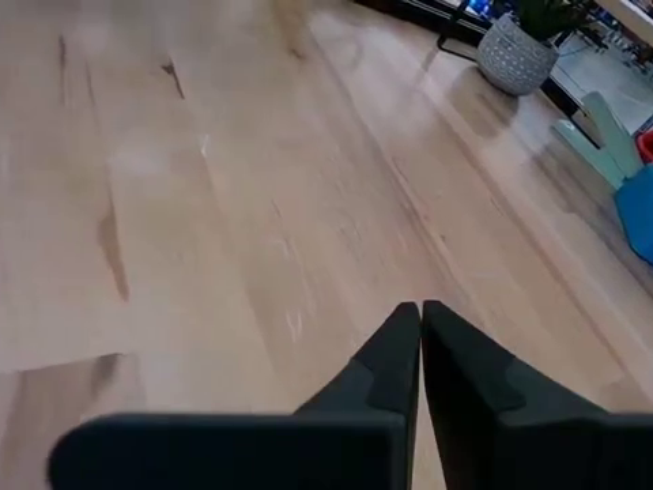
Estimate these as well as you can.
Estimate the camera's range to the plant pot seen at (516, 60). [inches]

About 20.6 in from the camera.

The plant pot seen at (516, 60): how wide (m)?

0.090 m wide.

